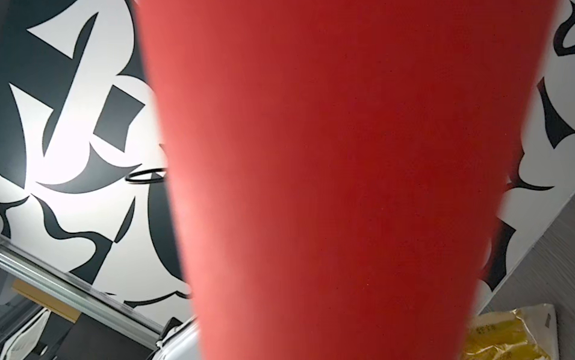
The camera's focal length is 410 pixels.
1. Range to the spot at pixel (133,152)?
approx. 73.2 cm
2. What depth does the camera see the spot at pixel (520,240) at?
approx. 70.7 cm
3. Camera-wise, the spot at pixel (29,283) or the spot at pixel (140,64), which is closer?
the spot at pixel (140,64)
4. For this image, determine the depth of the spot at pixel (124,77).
approx. 69.3 cm
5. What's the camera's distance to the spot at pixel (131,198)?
approx. 75.8 cm
